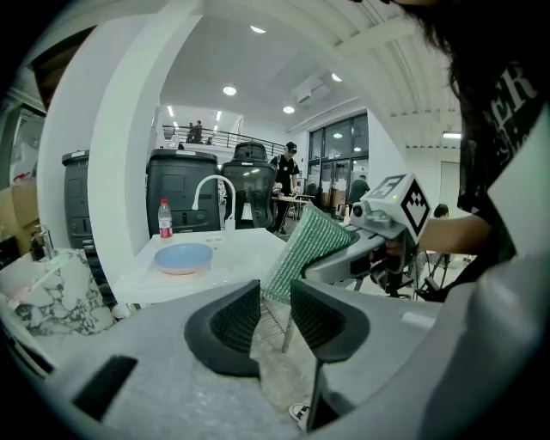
Camera-to-spot at pixel <157, 263> range?
A) 22cm
B) 12cm
C) 38cm
Answer: C)
Find the distance between the spot at pixel <183, 119> and the camera.
A) 811cm
B) 430cm
Answer: B)
Tell me if the spot at pixel <281, 106> is farther away than the spot at pixel <364, 133>.
A) No
B) Yes
Answer: B)
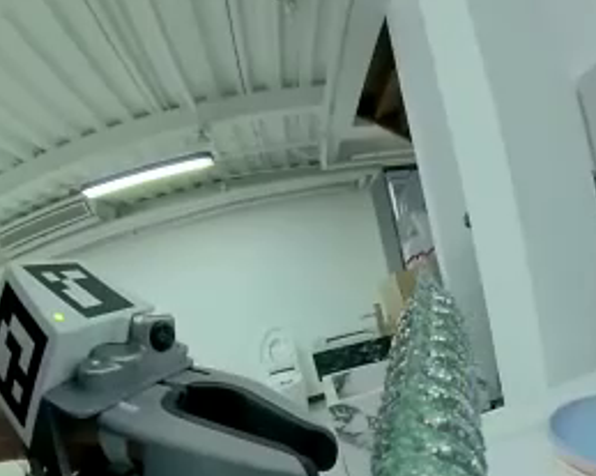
Camera-to-spot at pixel <279, 162> range?
A) 880cm
B) 432cm
C) 212cm
D) 1791cm
Answer: B)
Find the distance between the spot at pixel <242, 47> and the camera.
A) 551cm
B) 259cm
Answer: B)
Tell me if the spot at pixel <551, 470> is farther away than the spot at pixel <238, 212>.
A) No
B) Yes
Answer: A)
